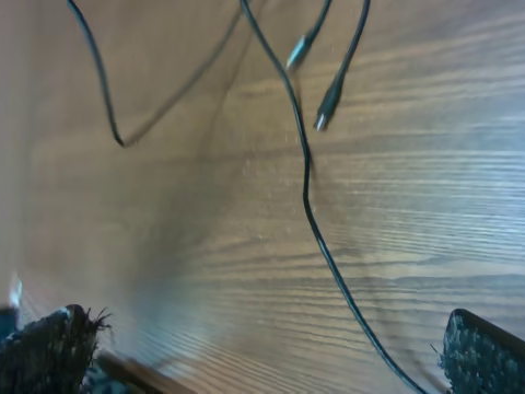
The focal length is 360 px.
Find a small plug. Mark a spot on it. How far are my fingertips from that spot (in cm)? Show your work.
Where the fingertips would meet: at (273, 325), depth: about 9.5 cm
Small plug: at (331, 99), depth: about 31.3 cm
Ahead = object depth - fingertip depth = 31.3 - 9.5 = 21.8 cm
Right of the fingertips: about 5.2 cm
Down from the fingertips: about -12.0 cm
Distance = sqrt(ahead^2 + right^2 + down^2) = sqrt(21.8^2 + 5.2^2 + (-12.0)^2) = 25.4 cm
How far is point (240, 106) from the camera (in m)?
0.389
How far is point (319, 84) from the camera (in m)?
0.325
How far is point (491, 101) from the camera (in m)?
0.237
